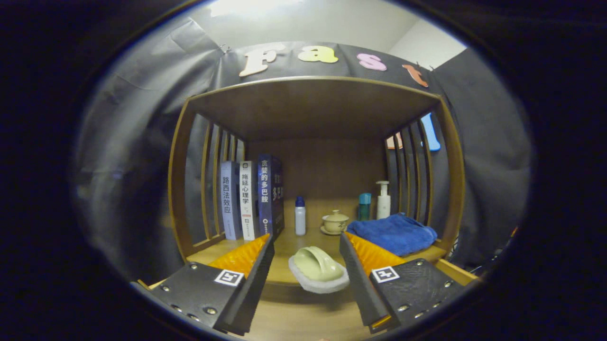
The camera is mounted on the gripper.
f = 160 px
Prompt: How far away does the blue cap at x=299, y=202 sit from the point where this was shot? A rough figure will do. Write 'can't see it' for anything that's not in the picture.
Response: 45 centimetres.

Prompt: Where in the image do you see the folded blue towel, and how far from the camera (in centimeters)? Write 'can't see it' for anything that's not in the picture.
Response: x=393, y=233, 27 centimetres

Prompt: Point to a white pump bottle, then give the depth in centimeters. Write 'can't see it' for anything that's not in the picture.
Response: x=383, y=200, 45 centimetres

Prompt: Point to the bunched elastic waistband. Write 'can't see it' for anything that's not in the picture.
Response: can't see it

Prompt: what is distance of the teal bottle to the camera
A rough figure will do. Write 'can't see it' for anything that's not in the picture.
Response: 45 centimetres.

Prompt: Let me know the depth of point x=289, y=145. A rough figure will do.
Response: 57 centimetres.

